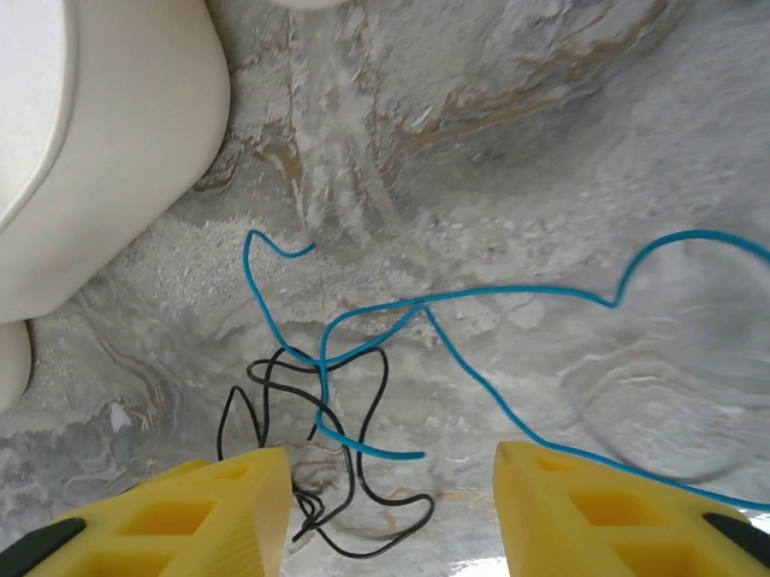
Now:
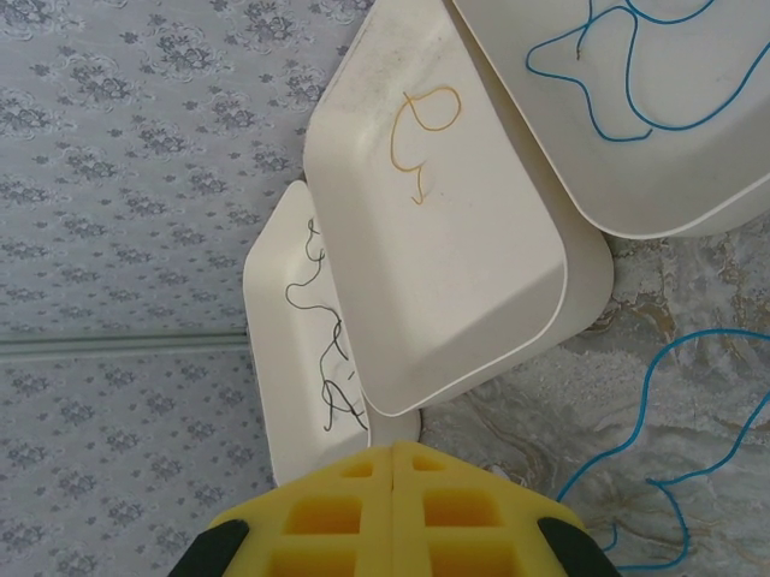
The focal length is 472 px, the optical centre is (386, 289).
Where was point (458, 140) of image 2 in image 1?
out of view
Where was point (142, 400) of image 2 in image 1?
out of view
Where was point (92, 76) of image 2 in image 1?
out of view
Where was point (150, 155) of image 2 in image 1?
out of view
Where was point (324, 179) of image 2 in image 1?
out of view
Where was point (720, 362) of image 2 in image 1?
[351, 218]
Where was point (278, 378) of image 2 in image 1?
out of view
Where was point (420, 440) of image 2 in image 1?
[33, 379]
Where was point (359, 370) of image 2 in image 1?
out of view
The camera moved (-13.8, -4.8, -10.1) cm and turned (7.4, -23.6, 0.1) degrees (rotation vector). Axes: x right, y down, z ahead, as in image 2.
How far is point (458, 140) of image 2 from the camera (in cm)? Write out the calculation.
Same point in image 1: out of view, so can't triangulate
Depth ~ 45.7 cm
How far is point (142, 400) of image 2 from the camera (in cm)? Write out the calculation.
Same point in image 1: out of view, so can't triangulate
Depth ~ 84.4 cm
